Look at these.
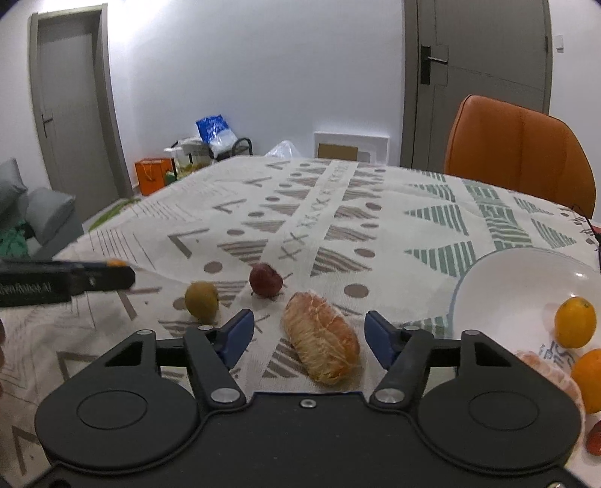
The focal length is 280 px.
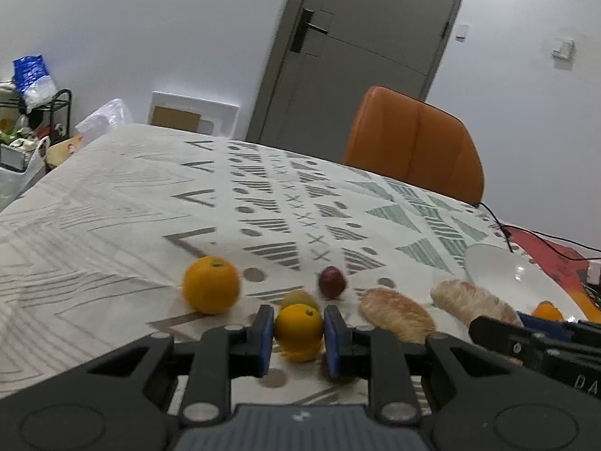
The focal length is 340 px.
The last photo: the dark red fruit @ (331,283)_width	2.2 cm.
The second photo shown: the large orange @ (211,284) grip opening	3.8 cm.
